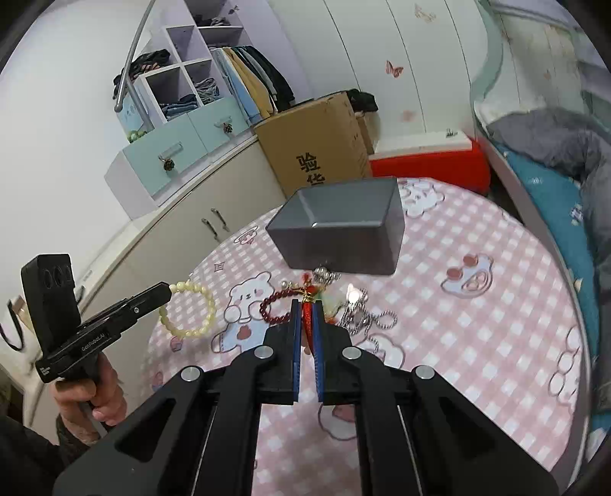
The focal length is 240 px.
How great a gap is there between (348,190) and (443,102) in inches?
60.27

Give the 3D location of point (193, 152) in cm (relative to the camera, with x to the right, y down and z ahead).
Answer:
(-50.4, -43.5, 92.4)

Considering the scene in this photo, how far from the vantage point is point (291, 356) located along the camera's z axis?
0.07 meters

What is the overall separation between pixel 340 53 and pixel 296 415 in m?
1.79

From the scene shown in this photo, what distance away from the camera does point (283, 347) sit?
0.261 ft

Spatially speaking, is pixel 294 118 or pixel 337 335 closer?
pixel 337 335

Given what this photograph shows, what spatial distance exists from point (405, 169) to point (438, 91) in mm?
653

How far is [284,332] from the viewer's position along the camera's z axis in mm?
88

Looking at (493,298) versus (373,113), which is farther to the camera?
(373,113)

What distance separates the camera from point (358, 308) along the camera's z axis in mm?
223

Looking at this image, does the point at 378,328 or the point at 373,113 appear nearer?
the point at 378,328

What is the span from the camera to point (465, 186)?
119.2cm

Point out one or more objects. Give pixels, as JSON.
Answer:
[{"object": "red cord bracelet", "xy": [306, 320]}]

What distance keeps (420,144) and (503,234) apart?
1.29 metres

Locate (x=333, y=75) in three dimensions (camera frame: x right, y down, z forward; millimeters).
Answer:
(202, -1204, 1308)

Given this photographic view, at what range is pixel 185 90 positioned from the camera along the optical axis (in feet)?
2.89

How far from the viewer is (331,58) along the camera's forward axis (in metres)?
1.22

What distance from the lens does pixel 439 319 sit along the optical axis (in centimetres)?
17.9
